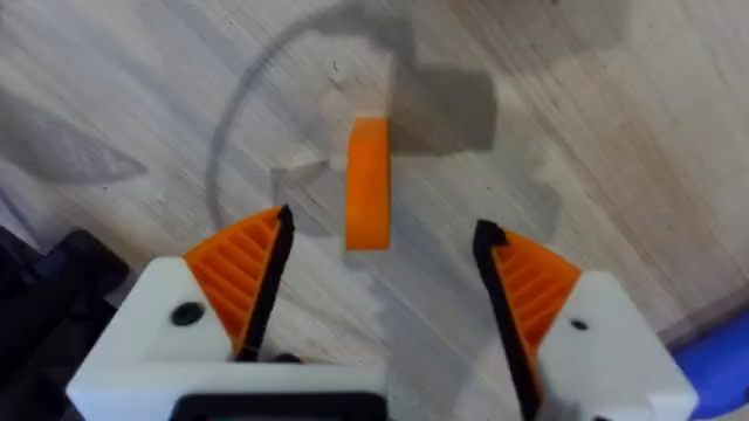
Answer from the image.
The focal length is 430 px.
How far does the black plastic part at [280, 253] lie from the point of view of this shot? 0.159 m
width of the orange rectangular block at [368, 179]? 0.019 m
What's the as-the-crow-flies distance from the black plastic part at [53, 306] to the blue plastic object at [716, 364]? 0.423 m
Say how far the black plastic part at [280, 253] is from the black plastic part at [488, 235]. 0.081 m
